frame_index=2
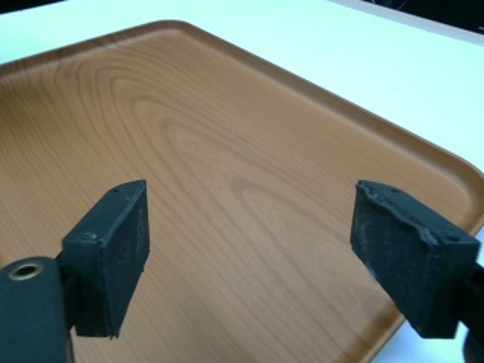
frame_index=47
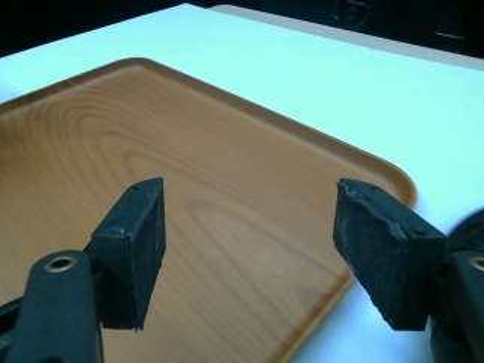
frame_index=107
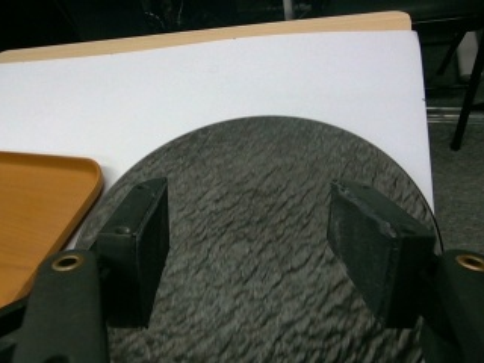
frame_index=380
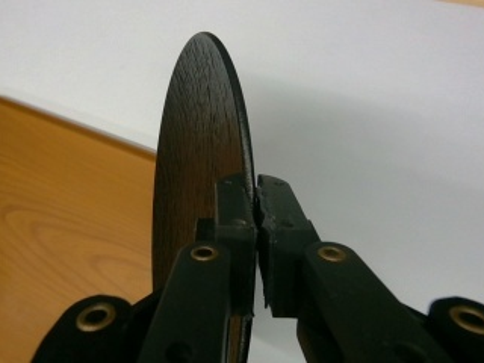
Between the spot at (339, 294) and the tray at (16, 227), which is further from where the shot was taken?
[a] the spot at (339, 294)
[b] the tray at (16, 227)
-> b
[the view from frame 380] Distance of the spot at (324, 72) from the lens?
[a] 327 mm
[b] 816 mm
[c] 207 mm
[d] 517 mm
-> a
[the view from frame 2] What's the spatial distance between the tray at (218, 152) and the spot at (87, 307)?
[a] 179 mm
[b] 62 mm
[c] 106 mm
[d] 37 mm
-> a
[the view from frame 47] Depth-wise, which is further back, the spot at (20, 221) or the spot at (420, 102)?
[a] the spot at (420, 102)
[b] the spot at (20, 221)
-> a
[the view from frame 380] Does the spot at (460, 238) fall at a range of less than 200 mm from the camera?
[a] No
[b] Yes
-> a
